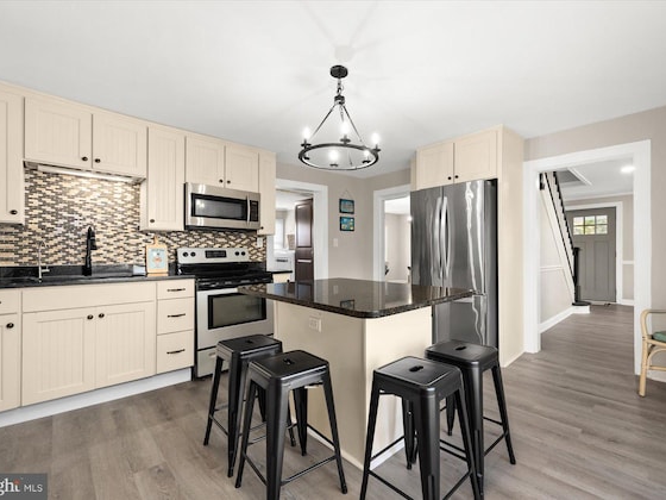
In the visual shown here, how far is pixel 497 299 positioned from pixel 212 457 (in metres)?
2.68

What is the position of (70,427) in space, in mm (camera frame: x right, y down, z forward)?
(-1713, 1166, 2294)

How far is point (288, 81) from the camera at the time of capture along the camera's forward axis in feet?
7.83

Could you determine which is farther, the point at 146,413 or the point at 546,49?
the point at 146,413

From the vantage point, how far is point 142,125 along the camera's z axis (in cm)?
307

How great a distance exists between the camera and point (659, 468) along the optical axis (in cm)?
167

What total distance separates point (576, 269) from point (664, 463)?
590 centimetres

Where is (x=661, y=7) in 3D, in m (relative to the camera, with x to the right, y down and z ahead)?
(1.64, -1.21, 1.61)

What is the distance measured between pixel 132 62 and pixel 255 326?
241 cm

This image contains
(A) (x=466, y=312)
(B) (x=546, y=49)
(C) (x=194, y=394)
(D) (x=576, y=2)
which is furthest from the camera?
(A) (x=466, y=312)

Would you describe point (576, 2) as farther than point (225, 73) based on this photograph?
No

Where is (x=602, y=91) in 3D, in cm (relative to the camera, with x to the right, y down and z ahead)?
(204, -120, 246)

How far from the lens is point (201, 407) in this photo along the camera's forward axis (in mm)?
2540

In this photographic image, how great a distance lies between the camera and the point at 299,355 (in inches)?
67.0

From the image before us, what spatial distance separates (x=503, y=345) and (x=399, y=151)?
7.91ft

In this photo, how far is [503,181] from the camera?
3.17 meters

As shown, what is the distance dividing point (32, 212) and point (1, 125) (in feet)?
2.21

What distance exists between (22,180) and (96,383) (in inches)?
61.8

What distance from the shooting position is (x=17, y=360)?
7.66ft

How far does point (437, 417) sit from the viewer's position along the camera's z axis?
1.28 metres

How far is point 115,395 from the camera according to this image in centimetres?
274

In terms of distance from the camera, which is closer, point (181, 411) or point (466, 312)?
point (181, 411)

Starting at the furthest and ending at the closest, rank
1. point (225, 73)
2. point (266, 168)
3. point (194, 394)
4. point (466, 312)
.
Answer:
point (266, 168) → point (466, 312) → point (194, 394) → point (225, 73)
